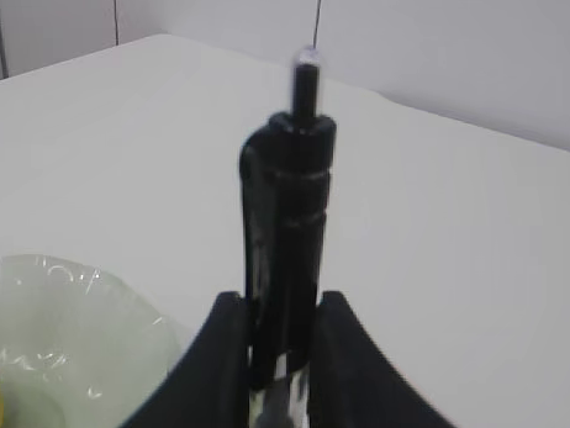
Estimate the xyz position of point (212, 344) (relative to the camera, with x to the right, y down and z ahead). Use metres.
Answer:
(-0.011, 0.020, 0.095)

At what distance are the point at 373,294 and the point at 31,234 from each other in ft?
0.980

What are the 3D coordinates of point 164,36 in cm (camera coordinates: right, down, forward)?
(-21.2, -31.3, 105.3)

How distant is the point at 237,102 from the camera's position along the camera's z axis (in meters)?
0.821

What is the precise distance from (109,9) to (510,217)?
0.839m

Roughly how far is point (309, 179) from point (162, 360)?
11.14 inches

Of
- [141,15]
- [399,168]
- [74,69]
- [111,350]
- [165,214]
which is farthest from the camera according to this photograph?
[141,15]

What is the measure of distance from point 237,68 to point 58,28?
1.615 ft

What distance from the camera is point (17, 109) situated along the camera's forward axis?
2.452 ft

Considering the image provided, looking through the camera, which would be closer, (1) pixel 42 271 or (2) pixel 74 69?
(1) pixel 42 271

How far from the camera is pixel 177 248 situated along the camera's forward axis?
20.91 inches

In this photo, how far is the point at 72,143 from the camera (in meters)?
0.682

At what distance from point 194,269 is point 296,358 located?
0.401 meters

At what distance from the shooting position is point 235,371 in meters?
0.089

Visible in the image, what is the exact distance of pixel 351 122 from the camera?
0.802 m

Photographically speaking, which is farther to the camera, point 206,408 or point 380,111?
point 380,111

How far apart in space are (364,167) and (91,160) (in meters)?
0.303

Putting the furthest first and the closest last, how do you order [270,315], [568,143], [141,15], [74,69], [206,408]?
1. [141,15]
2. [74,69]
3. [568,143]
4. [270,315]
5. [206,408]

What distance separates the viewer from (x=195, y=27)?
102.9cm

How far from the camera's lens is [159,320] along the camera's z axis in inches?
14.95

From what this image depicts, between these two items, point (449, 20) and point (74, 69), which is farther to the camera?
point (74, 69)

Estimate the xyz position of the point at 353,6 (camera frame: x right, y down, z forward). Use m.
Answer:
(0.099, -0.299, 0.861)

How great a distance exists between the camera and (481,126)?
84.4 cm
